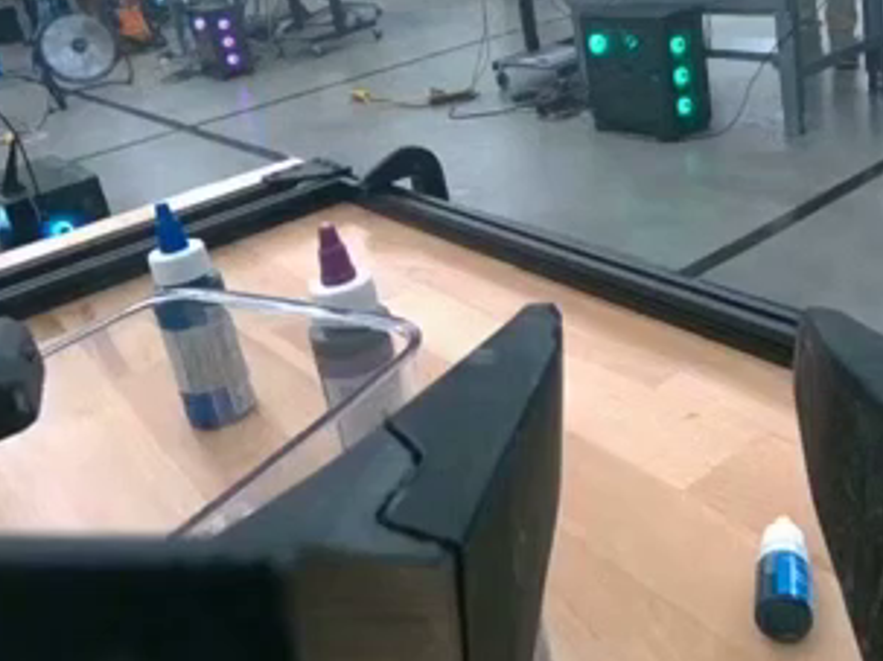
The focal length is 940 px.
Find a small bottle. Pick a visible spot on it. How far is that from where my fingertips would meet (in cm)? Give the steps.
Where the fingertips would meet: pixel (673, 363), depth ~ 10.9 cm
Small bottle: pixel (782, 575), depth ~ 30.9 cm
Forward = object depth - fingertip depth = 30.9 - 10.9 = 20.0 cm
Right of the fingertips ~ 5.6 cm
Down from the fingertips ~ 10.4 cm
Straight-line distance = sqrt(forward**2 + right**2 + down**2) = sqrt(20.0**2 + 5.6**2 + 10.4**2) = 23.2 cm
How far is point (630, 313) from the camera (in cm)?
53.5
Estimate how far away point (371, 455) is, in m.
0.069
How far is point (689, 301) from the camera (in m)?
0.514
